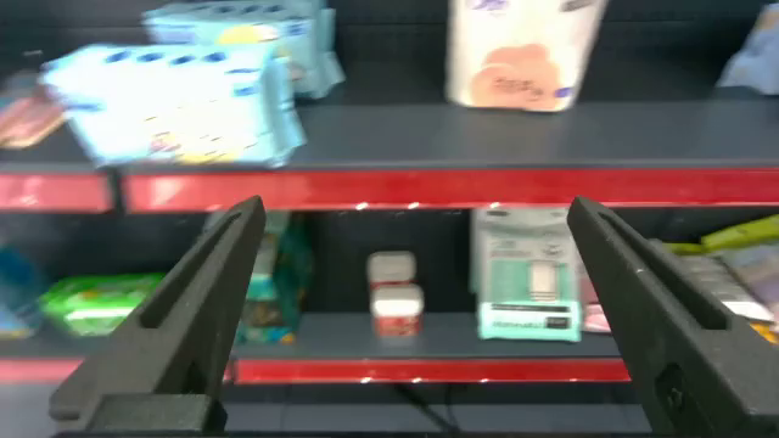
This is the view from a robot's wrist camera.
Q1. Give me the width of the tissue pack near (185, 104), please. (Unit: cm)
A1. approximately 11cm

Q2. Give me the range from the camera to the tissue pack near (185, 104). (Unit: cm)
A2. approximately 37cm

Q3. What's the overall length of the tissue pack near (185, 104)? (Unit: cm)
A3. approximately 22cm

